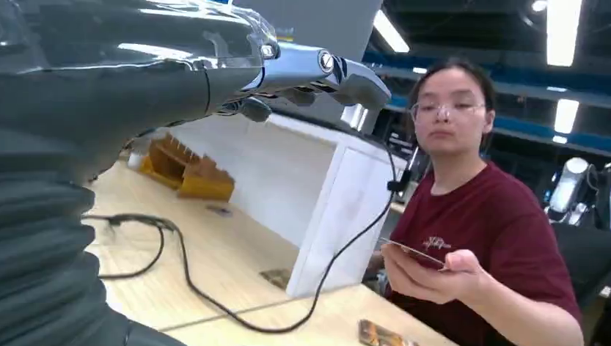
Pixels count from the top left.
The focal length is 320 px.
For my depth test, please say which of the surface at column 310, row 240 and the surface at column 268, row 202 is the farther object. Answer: the surface at column 268, row 202
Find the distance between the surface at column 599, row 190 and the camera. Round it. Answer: 55in
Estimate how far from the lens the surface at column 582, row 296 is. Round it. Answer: 23in
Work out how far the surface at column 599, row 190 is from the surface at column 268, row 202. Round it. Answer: 63in
